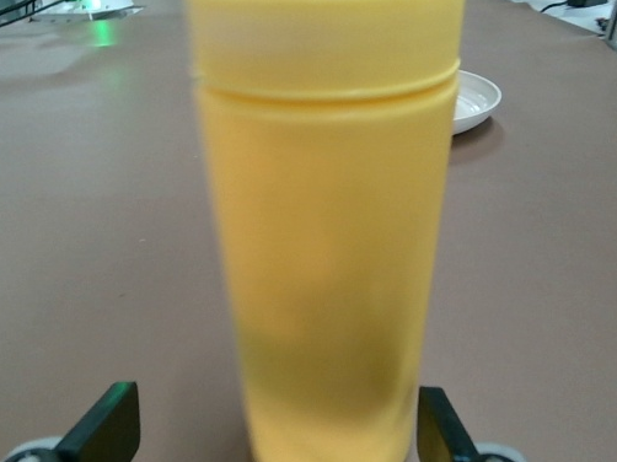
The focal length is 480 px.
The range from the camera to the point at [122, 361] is 22.4 centimeters.
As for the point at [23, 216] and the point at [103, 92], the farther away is the point at [103, 92].
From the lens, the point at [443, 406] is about 13.2 centimeters away.
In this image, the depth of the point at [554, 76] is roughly 57.6 centimeters.
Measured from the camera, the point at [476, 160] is 38.4 centimeters away.
